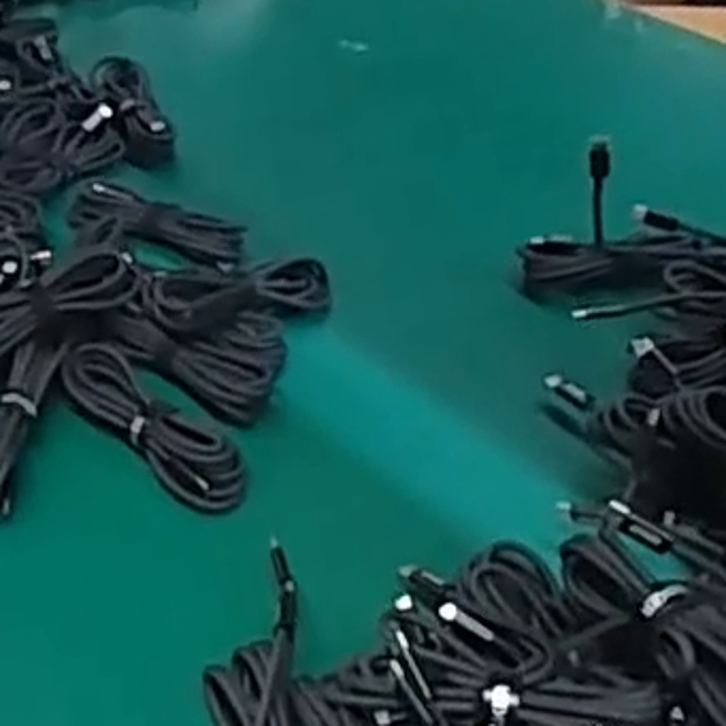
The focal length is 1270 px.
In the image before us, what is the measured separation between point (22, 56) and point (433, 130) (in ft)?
1.022

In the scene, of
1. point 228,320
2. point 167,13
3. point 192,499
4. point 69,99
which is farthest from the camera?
point 167,13

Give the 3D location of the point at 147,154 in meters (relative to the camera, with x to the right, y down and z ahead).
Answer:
(-0.141, -0.137, 0.822)

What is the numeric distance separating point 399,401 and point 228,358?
0.093 meters

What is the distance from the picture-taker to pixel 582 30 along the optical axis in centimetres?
101.3

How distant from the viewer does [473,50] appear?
1.018 m

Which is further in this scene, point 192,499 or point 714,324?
point 714,324

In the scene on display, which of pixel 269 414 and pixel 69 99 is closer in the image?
pixel 269 414

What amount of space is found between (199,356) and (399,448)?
11.1 centimetres

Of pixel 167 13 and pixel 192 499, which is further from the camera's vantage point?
pixel 167 13

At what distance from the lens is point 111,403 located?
24.34 inches

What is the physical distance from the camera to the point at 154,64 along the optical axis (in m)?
1.019

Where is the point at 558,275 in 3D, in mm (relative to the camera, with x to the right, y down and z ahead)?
(108, -49, 729)

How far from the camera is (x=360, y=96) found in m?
1.009

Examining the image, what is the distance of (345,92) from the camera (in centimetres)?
101.0

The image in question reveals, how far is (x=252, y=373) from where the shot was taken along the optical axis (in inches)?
25.05

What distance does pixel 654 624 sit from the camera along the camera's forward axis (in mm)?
460

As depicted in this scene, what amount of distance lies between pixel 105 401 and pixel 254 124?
43.6cm

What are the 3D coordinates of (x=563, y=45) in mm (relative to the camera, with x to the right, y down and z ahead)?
(153, -246, 1004)

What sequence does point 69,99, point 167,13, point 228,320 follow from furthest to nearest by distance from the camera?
point 167,13, point 69,99, point 228,320

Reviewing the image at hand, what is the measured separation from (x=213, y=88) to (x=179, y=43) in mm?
58

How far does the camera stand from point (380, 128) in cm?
99.0
